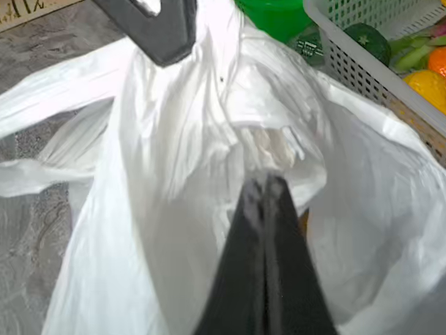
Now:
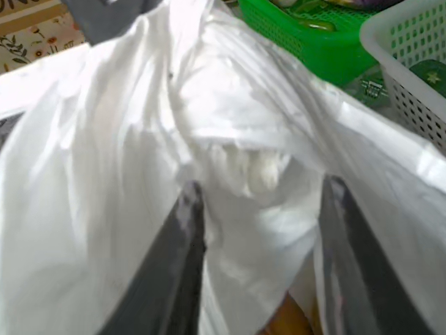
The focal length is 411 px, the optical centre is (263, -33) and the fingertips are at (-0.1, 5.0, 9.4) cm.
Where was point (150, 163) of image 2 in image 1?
[210, 149]
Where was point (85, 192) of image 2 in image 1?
[164, 173]
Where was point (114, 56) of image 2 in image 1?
[181, 72]
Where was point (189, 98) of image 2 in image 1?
[232, 97]
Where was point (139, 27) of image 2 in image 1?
[197, 51]
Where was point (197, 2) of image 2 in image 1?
[232, 21]
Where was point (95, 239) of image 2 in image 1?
[173, 207]
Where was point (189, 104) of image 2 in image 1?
[231, 101]
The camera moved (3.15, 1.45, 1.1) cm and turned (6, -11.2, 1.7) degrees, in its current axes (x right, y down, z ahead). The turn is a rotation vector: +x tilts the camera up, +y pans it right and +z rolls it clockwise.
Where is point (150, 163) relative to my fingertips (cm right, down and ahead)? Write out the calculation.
Match in image 1: (210, 149)
Lens distortion: small
Without the rotation = (210, 149) rotated by (-6, 11.2, -1.7) degrees = (296, 203)
Parallax in x = 296 - 150 = 146 px
Pixels from centre = 296 - 263 = 33 px
Depth = (focal length · move right - pixels from centre · move ahead) / parallax = (411 · 3.15 - 33 · 1.1) / 146 = (1294.65 - 36.3) / 146 = 1258.35 / 146 = 8.6 cm
Right of the camera ≈ -2.3 cm
Down from the camera ≈ 3.8 cm
Offset = (right, down, depth) - fingertips = (-2.3, 3.8, 8.6) - (-0.1, 5.0, 9.4) = (-2.2, -1.2, -0.8) cm
Between the fingers? maybe
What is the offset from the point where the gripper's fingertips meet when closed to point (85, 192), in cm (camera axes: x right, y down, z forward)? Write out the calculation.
Match in image 1: (164, 173)
Lens distortion: small
Without the rotation = (164, 173) rotated by (-6, 11.2, -1.7) degrees = (250, 225)
Parallax in x = 250 - 85 = 165 px
Pixels from centre = 250 - 263 = -13 px
Depth = (focal length · move right - pixels from centre · move ahead) / parallax = (411 · 3.15 - (-13) · 1.1) / 165 = (1294.65 - (-14.3)) / 165 = 1308.95 / 165 = 7.9 cm
Right of the camera ≈ -3.4 cm
Down from the camera ≈ 4.0 cm
Offset = (right, down, depth) - fingertips = (-3.4, 4.0, 7.9) - (-0.1, 5.0, 9.4) = (-3.3, -1.0, -1.5) cm
Between the fingers? maybe
